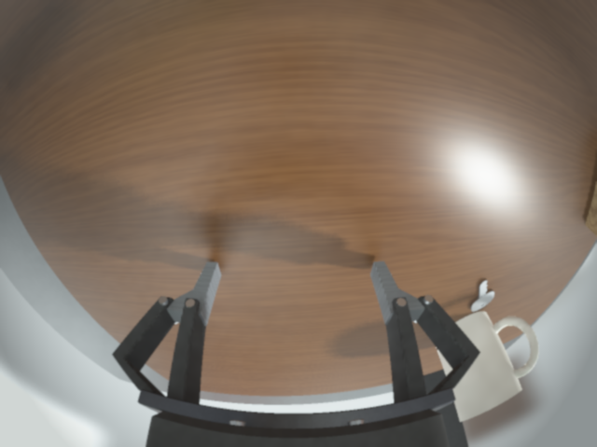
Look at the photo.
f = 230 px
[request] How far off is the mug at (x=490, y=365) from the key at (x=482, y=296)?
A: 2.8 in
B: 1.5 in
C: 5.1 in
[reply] A
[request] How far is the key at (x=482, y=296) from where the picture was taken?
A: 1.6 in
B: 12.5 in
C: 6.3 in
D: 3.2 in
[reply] C
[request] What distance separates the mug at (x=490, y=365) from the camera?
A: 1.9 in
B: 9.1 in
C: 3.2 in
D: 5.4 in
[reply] D
